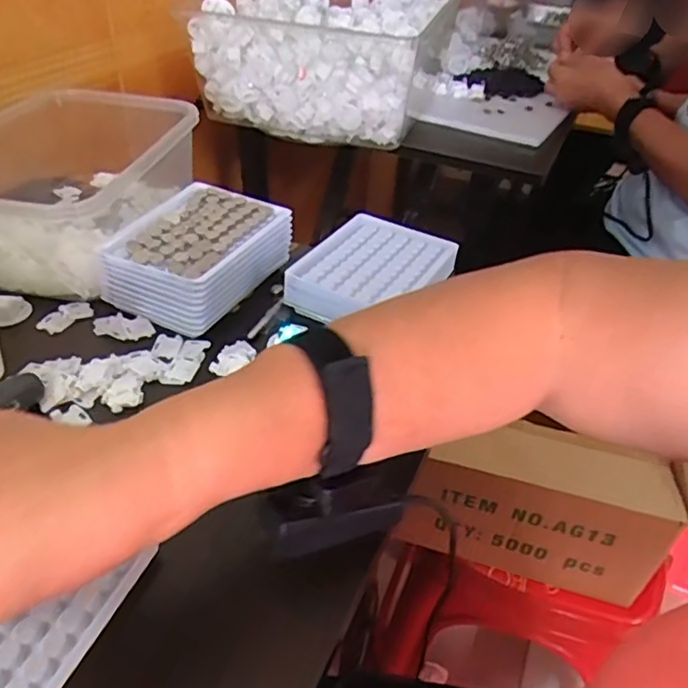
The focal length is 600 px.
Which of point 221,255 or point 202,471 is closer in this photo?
point 202,471

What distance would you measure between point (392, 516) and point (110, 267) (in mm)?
284

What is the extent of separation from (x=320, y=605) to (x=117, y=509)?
14.6 cm

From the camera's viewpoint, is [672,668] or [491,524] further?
[491,524]

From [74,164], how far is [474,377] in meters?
0.563

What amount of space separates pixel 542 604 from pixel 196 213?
21.28 inches

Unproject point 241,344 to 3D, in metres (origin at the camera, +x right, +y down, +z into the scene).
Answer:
(-0.076, 0.000, 0.445)

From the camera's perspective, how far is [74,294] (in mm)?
477

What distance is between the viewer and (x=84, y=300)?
477mm

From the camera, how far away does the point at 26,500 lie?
208 millimetres

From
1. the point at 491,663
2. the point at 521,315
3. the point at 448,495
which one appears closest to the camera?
the point at 521,315

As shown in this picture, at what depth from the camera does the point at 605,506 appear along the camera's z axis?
1.855 ft

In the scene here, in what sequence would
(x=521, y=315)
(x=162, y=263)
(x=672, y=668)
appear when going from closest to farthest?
(x=672, y=668) < (x=521, y=315) < (x=162, y=263)

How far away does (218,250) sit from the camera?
45.2 cm

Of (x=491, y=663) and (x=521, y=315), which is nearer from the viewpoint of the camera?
(x=521, y=315)

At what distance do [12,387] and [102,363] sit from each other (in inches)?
2.33

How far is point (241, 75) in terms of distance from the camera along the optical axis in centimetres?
70.9

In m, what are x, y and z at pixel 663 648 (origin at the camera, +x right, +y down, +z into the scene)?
(0.127, 0.121, 0.241)

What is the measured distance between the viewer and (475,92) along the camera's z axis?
897mm

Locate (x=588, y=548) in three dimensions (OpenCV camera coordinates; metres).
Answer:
(0.245, 0.205, 0.605)

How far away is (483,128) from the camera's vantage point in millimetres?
844

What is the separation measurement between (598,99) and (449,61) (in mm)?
236

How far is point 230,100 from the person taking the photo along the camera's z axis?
746 millimetres
